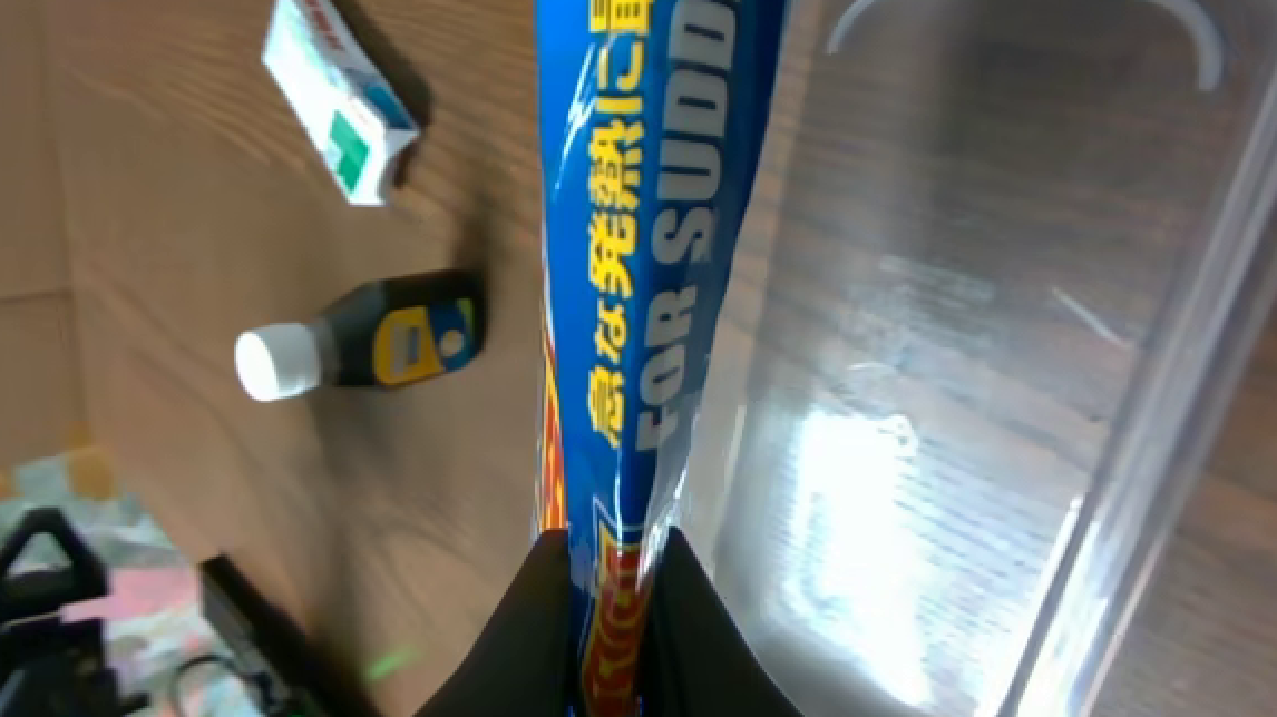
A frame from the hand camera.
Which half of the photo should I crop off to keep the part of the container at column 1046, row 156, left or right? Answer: left
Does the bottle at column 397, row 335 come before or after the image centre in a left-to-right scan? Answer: before
